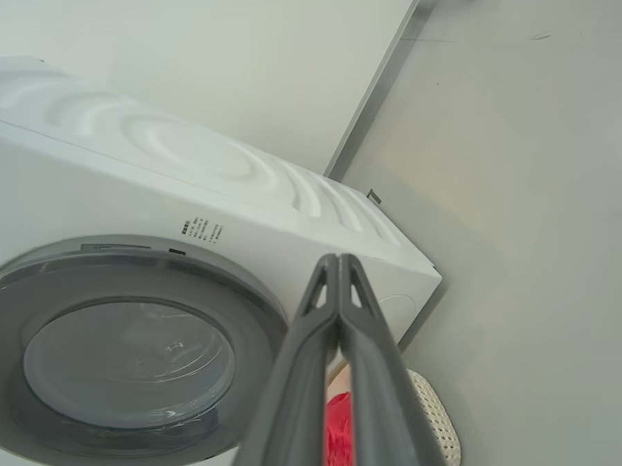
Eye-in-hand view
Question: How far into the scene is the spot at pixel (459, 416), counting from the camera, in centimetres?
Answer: 49.7 centimetres

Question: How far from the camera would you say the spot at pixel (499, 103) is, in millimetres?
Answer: 675 millimetres

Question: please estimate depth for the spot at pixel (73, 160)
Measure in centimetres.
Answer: 40.2 centimetres

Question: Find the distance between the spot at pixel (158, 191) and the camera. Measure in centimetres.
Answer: 42.9 centimetres

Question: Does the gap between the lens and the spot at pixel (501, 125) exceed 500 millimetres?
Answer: yes

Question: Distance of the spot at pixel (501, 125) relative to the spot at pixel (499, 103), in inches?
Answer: 2.3 inches

